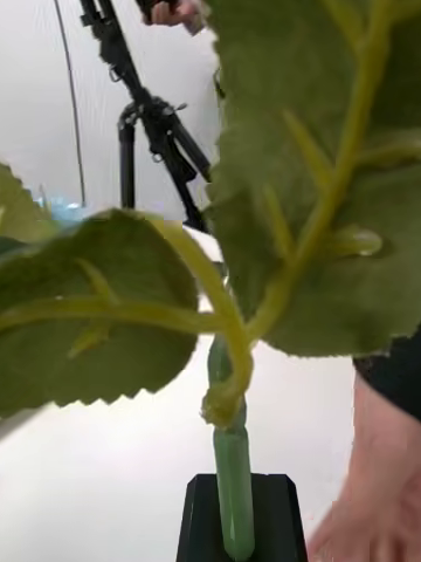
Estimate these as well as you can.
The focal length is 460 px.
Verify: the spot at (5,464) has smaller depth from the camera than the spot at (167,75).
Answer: Yes
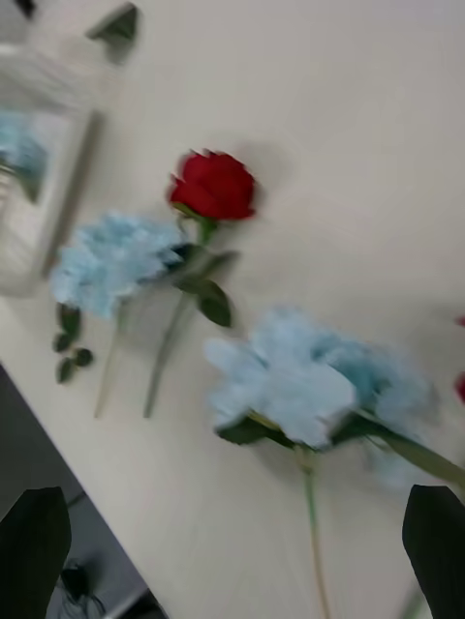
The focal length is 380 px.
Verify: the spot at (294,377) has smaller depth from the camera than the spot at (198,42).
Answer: Yes
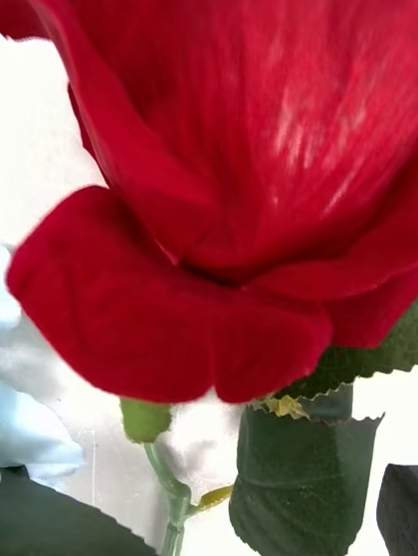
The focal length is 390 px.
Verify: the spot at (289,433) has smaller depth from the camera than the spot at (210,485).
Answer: Yes
